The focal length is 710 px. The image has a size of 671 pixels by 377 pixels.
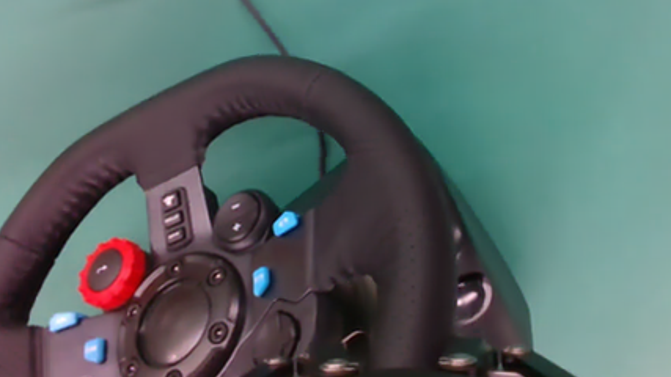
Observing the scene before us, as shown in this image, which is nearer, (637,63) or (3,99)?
(637,63)

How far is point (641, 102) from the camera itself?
0.46m

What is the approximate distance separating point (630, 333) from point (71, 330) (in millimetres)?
361

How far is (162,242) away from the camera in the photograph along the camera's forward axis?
31.8 cm

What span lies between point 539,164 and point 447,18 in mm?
117

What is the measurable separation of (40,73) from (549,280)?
37.3 cm

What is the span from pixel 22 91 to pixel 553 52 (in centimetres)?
35.6

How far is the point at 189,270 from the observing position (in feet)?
1.00

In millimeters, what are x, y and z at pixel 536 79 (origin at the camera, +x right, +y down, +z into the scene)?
(135, -73, 465)

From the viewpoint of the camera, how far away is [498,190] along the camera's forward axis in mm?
479

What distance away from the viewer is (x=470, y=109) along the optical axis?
472mm

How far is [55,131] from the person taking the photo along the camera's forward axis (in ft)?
1.64

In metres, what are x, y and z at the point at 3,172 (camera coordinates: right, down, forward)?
(-0.223, -0.011, 0.506)

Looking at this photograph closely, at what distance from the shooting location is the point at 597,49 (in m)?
0.46

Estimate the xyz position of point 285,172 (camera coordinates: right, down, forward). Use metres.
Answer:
(-0.034, -0.011, 0.491)

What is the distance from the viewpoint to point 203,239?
309mm

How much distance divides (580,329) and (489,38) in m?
0.21

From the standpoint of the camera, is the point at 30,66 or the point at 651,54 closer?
the point at 651,54

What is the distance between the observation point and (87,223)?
509 mm

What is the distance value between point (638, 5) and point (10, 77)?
420 millimetres
